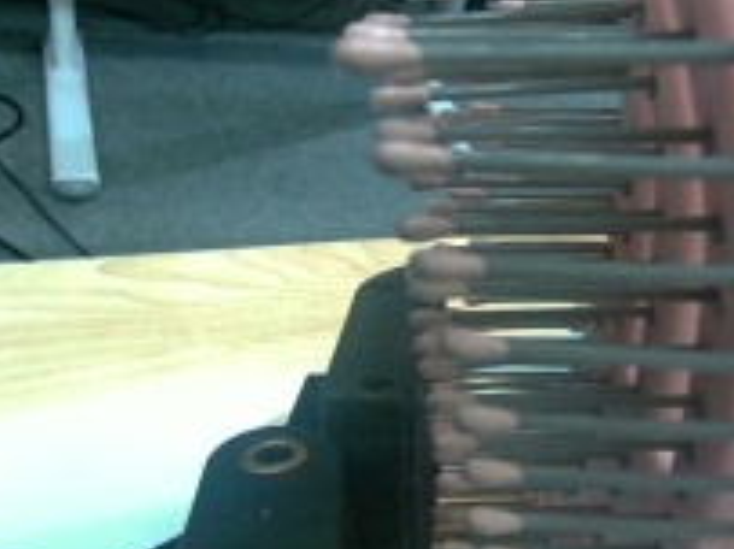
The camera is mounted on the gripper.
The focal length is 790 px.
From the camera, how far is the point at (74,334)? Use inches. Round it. 13 in
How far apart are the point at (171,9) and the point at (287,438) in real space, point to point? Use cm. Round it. 191 cm
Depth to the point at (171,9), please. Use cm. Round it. 184 cm
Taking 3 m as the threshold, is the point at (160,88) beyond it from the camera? No
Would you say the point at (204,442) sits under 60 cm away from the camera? Yes
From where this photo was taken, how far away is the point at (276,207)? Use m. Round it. 1.38 m
